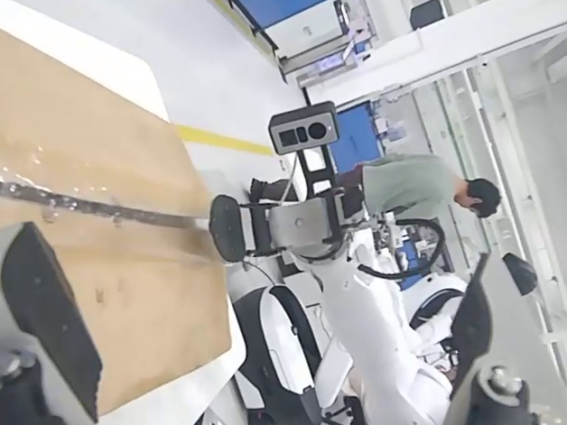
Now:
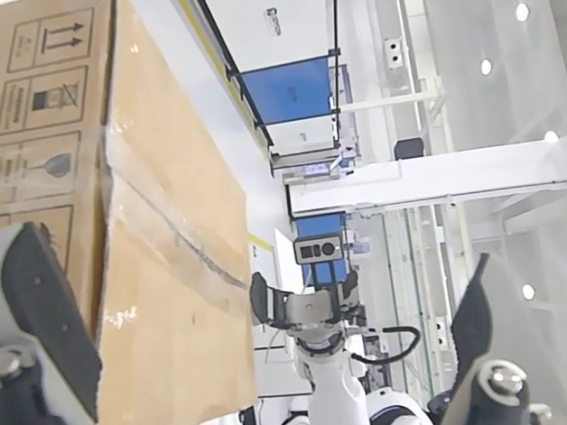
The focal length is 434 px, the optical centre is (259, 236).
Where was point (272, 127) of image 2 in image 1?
[272, 29]
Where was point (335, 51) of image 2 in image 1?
out of view
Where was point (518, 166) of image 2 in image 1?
[552, 2]
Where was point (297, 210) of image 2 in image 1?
hidden
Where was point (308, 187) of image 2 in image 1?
[325, 84]
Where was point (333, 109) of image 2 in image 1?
out of view
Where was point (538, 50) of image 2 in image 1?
out of view
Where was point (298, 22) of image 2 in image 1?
out of view
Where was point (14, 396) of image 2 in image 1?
on the gripper
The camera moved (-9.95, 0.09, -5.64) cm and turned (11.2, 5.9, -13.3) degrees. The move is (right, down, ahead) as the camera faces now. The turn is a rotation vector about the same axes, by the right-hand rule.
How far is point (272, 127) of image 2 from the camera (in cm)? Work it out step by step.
In image 1: (272, 29)
Lens distortion: small
With the camera's turn undone = (272, 29) rotated by (-11.2, -5.9, 13.3) degrees = (263, 128)
Disparity in x = 263 - 272 = -9 px, too small to triangulate
Depth by eye ≈ 549.6 cm
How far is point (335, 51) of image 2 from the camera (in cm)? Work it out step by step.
In image 1: out of view, so can't triangulate
Depth by eye ≈ 410.2 cm
